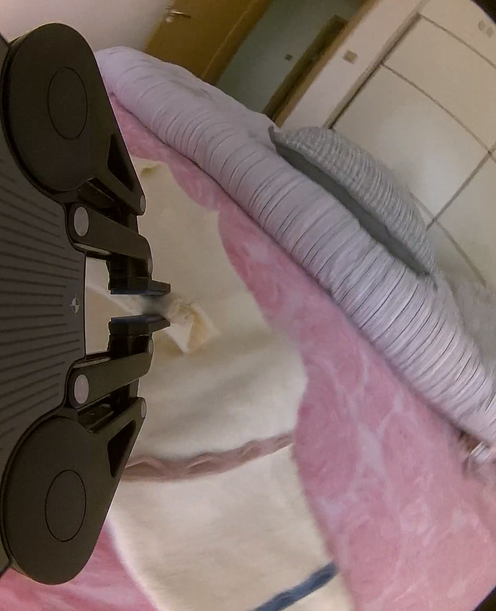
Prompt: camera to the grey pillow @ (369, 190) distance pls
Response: 14.1 inches

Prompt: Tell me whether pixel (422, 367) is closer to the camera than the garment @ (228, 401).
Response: no

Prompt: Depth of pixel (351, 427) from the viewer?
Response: 8.6 inches

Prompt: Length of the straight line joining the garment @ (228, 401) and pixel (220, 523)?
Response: 3.1 inches

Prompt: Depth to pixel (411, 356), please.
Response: 11.8 inches

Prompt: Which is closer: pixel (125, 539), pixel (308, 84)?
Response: pixel (125, 539)

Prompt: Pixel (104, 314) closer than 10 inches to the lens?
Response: yes

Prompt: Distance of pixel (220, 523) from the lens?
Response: 4.8 inches

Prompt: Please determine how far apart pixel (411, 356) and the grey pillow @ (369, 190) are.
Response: 9.4 inches

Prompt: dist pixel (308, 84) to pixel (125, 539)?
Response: 74.4 inches

